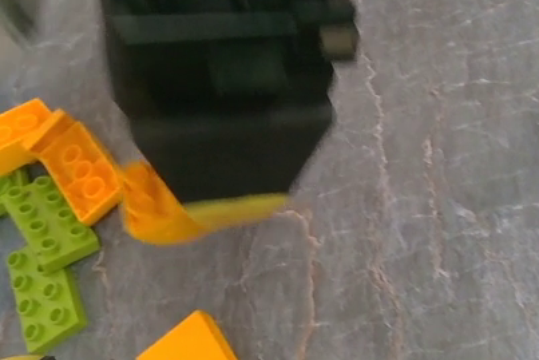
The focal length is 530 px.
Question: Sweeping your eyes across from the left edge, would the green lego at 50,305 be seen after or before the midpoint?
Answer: Before

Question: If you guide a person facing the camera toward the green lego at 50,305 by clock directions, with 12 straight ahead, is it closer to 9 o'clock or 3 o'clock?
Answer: 3 o'clock

